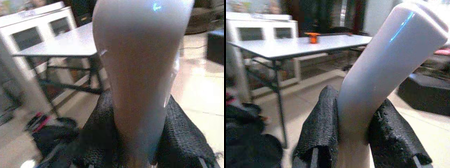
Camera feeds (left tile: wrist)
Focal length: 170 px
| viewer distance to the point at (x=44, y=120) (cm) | 95 |
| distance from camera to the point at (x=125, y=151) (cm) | 7 |
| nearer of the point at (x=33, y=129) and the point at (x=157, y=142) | point at (x=157, y=142) |
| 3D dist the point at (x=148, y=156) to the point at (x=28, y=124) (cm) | 100 |
